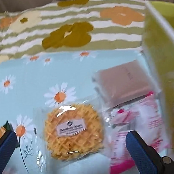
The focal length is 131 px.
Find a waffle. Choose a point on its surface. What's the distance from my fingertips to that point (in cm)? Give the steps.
Where the fingertips would meet: at (71, 131), depth ≈ 12.9 cm
Waffle: at (73, 131), depth ≈ 17.5 cm
Ahead = object depth - fingertip depth = 17.5 - 12.9 = 4.6 cm
Right of the fingertips ≈ 0.3 cm
Down from the fingertips ≈ 1.4 cm
Distance = sqrt(ahead^2 + right^2 + down^2) = sqrt(4.6^2 + 0.3^2 + 1.4^2) = 4.8 cm
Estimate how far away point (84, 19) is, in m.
0.724
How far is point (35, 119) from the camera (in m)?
0.228
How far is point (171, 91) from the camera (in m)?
0.140
